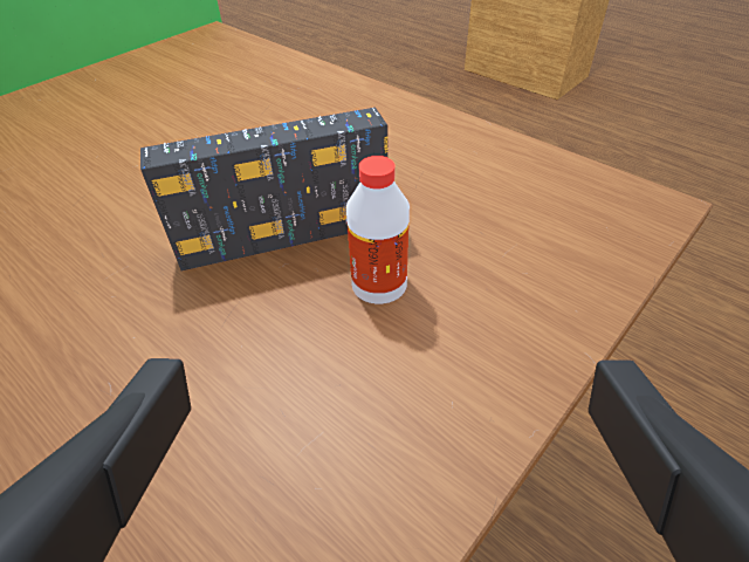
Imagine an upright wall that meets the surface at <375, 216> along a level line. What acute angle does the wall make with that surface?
29°
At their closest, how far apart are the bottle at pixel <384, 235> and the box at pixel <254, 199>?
2.3 inches
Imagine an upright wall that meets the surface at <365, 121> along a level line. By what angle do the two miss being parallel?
89°
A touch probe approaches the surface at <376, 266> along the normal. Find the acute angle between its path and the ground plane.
0°
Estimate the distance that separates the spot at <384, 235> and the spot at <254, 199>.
6.0 inches
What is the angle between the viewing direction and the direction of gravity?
45°
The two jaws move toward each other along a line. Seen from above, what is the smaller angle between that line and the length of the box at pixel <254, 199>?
19°
